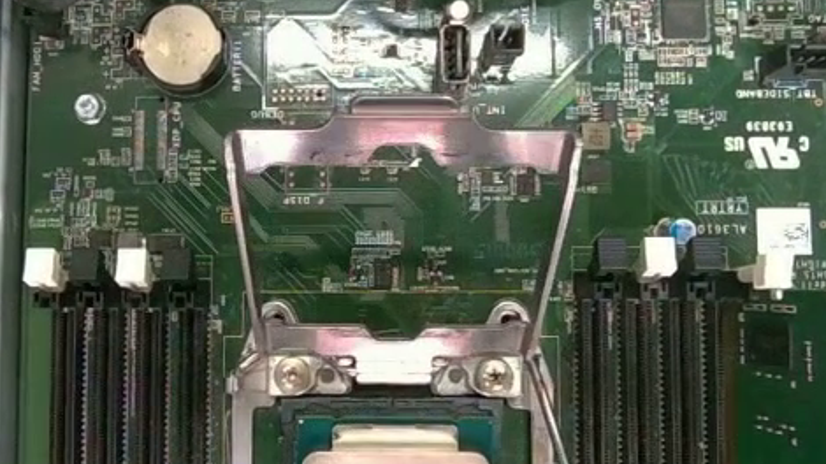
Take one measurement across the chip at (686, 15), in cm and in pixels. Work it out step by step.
Real span ≈ 1.2 cm
Endpoints: (659, 15), (707, 15)
Span in the image = 707 - 659 = 48 px
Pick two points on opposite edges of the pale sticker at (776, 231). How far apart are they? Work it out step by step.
Real span ≈ 1.3 cm
Endpoints: (756, 231), (811, 231)
Span in the image = 811 - 756 = 55 px
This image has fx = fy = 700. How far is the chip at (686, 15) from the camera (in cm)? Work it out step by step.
Depth = focal length · real span / span in the image = 700 · 1.2 / 48 = 17.5 cm
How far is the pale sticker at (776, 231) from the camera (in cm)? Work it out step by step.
Depth = focal length · real span / span in the image = 700 · 1.3 / 55 = 16.5 cm
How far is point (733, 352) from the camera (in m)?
0.157
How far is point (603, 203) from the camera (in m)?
0.167
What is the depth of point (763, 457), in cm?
14.7
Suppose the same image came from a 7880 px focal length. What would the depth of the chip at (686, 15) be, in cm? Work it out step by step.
Depth = focal length · real span / span in the image = 7880 · 1.2 / 48 = 197.0 cm
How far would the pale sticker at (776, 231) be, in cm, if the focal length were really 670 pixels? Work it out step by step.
Depth = focal length · real span / span in the image = 670 · 1.3 / 55 = 15.8 cm
